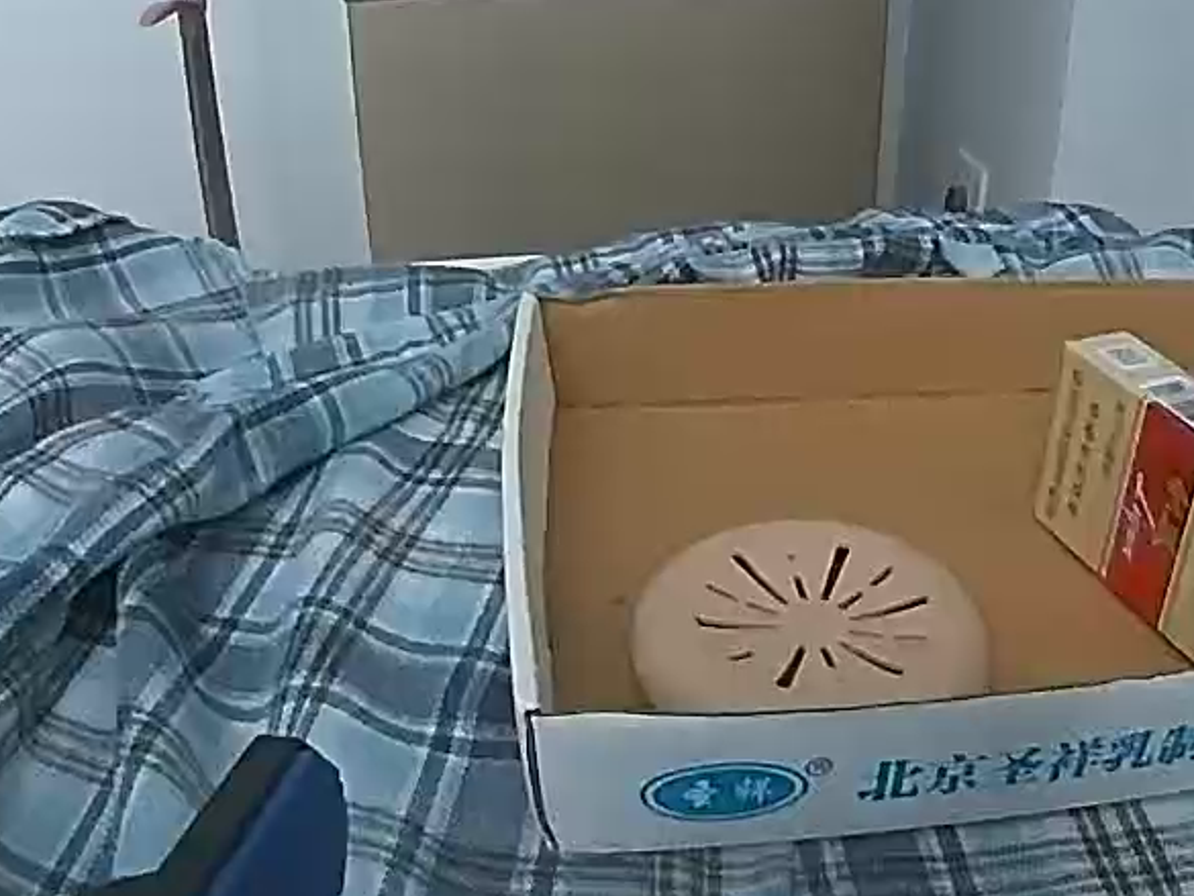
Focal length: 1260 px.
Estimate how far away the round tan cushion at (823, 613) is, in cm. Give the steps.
Actual size ≈ 7.9 cm
Edges: (634, 624), (974, 605)
Apparent size = √((974 - 634)² + (624 - 605)²) = 341 px
Depth = focal length × actual size / apparent size = 1260 × 7.9 / 341 = 29.2 cm
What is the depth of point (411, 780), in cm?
25.3
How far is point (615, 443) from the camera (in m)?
0.37
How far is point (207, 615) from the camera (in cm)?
29.4
